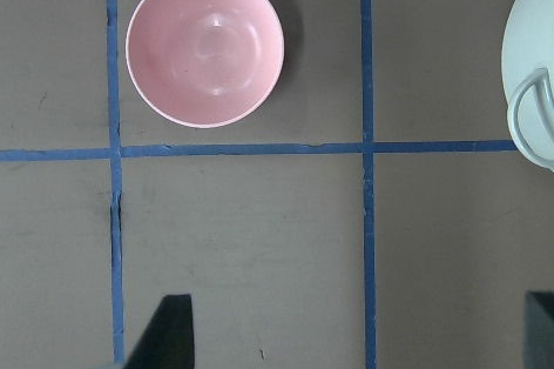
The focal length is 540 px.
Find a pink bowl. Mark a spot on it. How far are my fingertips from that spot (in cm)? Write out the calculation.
Where the fingertips would meet: pixel (355, 306), depth ≈ 16.0 cm
Pink bowl: pixel (204, 45), depth ≈ 50.8 cm
Ahead = object depth − fingertip depth = 50.8 − 16.0 = 34.8 cm
Right of the fingertips ≈ -11.5 cm
Down from the fingertips ≈ -11.7 cm
Total distance = √(ahead² + right² + down²) = √(34.8² + (-11.5)² + (-11.7)²) = 38.5 cm
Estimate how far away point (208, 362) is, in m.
0.517
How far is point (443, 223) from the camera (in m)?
0.507
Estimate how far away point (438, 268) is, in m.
0.508
